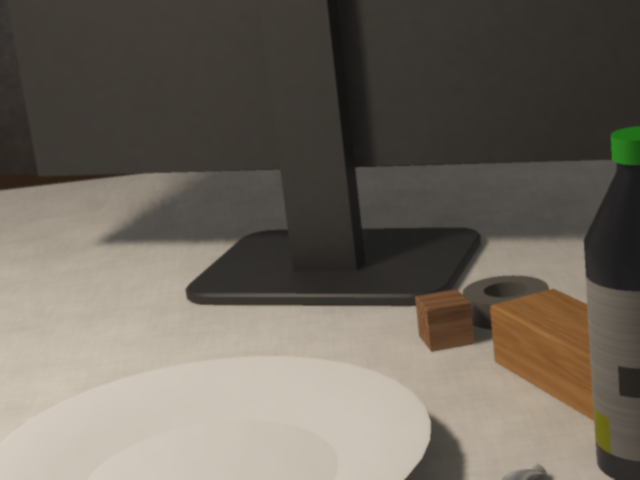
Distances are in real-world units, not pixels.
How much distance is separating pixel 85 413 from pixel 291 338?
0.191 m

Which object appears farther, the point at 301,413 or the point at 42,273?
the point at 42,273

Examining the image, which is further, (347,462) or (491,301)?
(491,301)

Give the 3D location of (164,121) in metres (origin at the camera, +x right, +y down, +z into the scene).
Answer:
(-0.130, -0.099, 1.146)

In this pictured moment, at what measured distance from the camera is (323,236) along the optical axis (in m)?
1.104

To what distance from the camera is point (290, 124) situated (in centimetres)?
108.2

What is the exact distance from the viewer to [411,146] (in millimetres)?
1085

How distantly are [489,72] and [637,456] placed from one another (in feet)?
1.313

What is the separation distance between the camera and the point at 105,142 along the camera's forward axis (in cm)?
117.0

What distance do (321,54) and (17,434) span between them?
1.277ft

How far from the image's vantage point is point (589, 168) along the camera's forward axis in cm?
135.9

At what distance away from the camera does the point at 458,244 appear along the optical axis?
114.1 centimetres

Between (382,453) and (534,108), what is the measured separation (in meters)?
0.369

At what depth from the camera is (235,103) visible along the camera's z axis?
3.676 feet

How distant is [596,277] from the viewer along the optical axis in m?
0.718

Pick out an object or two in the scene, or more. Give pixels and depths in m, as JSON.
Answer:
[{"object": "monitor", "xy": [325, 114], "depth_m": 1.071}]

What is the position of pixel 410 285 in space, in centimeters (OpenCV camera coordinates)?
(7.0, 3.5, 105.7)

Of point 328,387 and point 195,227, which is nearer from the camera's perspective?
point 328,387
